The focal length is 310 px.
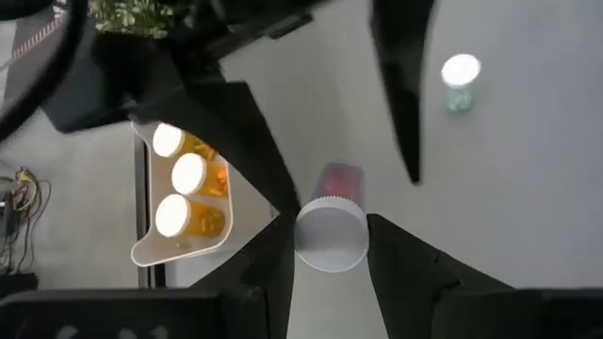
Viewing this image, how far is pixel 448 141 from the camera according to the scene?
0.283 metres

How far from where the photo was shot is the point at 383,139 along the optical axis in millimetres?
310

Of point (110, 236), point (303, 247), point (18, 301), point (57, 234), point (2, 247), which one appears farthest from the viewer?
point (2, 247)

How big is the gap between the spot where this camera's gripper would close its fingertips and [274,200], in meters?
0.036

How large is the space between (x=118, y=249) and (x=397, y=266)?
2008mm

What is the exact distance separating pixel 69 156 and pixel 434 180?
8.485ft

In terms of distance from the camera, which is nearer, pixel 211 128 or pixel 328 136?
pixel 211 128

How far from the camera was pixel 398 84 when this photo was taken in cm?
10.9

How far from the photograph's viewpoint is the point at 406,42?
102mm

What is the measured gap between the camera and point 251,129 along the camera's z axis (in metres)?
0.133

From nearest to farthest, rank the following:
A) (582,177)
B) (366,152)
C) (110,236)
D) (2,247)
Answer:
(582,177) < (366,152) < (110,236) < (2,247)

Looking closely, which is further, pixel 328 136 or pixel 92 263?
pixel 92 263

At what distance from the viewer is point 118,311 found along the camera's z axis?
3.5 cm

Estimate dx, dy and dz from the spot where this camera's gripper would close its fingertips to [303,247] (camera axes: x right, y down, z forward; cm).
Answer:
(-1.0, 0.7, -0.2)

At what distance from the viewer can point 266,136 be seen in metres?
0.145

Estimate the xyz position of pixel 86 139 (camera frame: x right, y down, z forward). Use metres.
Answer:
(-1.522, -0.227, 2.109)

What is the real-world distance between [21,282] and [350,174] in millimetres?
2641

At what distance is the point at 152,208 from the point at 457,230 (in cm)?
32.6

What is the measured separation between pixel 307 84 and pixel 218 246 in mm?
210

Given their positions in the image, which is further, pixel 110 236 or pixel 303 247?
pixel 110 236

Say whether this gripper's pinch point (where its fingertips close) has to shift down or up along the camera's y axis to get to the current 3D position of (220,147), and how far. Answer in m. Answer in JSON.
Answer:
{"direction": "up", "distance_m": 0.029}

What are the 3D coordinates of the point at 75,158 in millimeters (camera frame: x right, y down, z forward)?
(-1590, -95, 2102)

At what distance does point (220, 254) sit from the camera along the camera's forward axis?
368mm

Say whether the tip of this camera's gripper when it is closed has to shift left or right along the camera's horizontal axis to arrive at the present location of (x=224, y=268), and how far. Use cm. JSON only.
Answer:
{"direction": "left", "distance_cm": 2.7}

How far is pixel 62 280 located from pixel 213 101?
2.402 meters

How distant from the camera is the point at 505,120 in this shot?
10.47 inches

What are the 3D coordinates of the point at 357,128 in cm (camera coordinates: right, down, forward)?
(5.7, -4.7, 32.5)
